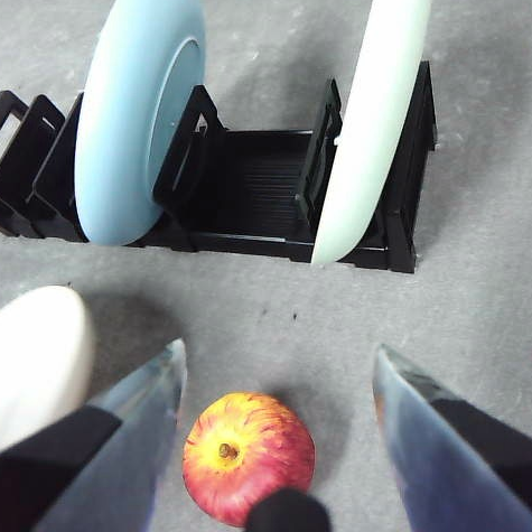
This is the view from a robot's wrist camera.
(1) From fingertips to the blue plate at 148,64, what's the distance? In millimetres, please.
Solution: 220 mm
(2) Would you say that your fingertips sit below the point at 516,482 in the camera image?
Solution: no
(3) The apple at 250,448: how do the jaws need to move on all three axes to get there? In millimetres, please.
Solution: left by 15 mm / down by 115 mm / forward by 97 mm
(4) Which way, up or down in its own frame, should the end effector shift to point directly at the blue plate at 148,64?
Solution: up
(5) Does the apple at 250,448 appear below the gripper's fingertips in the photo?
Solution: yes
